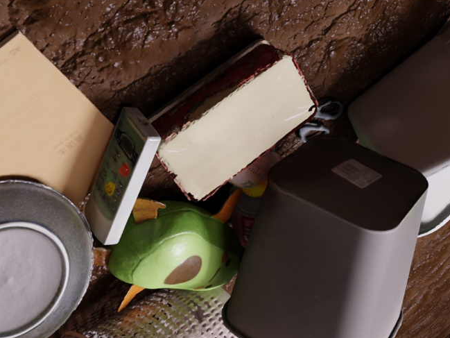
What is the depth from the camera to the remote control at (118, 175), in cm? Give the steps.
Edges: (144, 115), (95, 238)
Physical size parallel to the image plane ≈ 13.0 cm
Size in the image = √((144 − 95)² + (238 − 115)²) = 132 px
Focal length ≈ 640 px
Distance = focal length × physical size / size in the image = 640 × 13.0 / 132 = 63.0 cm
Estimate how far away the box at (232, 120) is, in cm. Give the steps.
Edges: (164, 168), (298, 67)
Physical size parallel to the image plane ≈ 17.1 cm
Size in the image = √((298 − 164)² + (168 − 67)²) = 168 px
Distance = focal length × physical size / size in the image = 640 × 17.1 / 168 = 65.1 cm
